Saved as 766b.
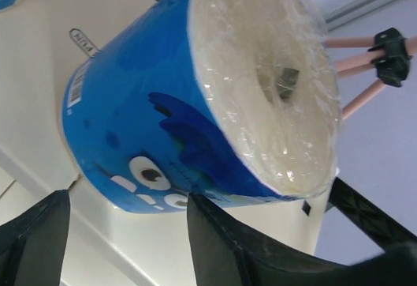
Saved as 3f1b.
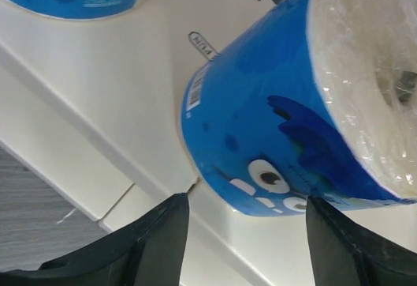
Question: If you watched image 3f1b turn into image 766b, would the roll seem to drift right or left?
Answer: left

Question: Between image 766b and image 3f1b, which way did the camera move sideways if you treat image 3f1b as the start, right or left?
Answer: right

